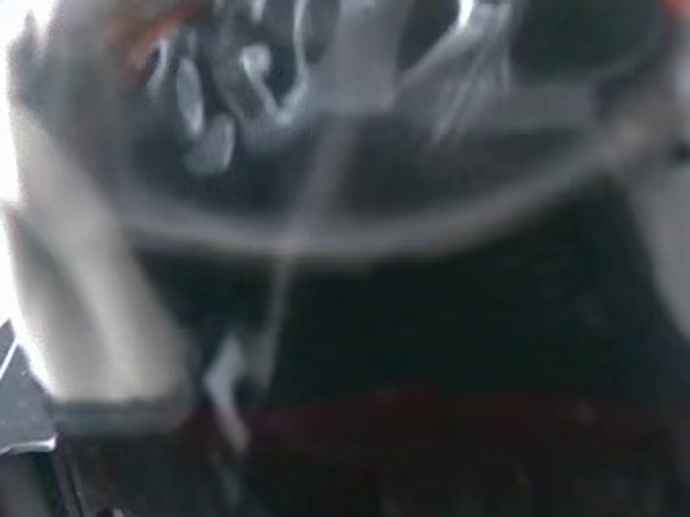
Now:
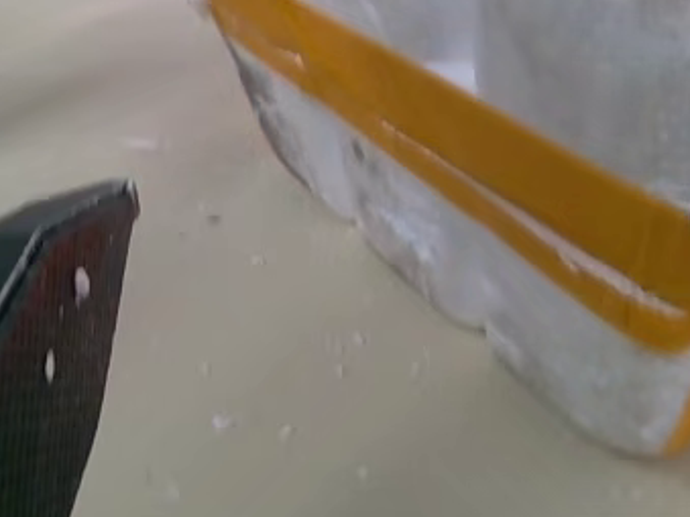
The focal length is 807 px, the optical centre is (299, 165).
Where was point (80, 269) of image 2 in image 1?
on the gripper
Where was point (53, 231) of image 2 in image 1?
on the gripper
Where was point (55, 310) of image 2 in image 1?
on the gripper
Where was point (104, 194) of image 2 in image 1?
on the gripper
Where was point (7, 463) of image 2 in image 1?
on the gripper
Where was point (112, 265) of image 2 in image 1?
on the gripper
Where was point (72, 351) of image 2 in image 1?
on the gripper
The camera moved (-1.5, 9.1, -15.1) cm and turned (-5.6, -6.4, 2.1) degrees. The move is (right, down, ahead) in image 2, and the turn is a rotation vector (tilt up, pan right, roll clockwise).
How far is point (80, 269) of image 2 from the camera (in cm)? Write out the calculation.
Same point in image 1: it moves with the camera, so can't triangulate
Depth by eye: about 8.2 cm
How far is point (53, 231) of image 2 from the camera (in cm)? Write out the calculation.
Same point in image 1: it moves with the camera, so can't triangulate
Depth by eye: about 7.8 cm
